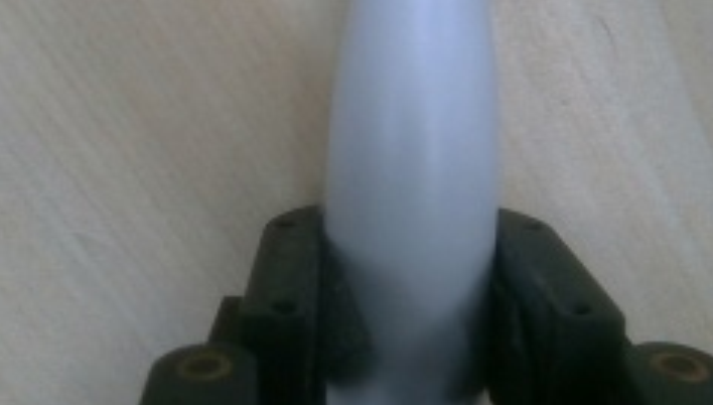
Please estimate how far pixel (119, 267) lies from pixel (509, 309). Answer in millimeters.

~68 mm

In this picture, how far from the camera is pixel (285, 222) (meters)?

Maybe 0.112 m.

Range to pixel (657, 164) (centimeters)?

Maybe 11.3 cm.

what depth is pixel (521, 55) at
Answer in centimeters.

Roughly 10.8 cm from the viewpoint.

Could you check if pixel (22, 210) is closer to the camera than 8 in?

Yes.

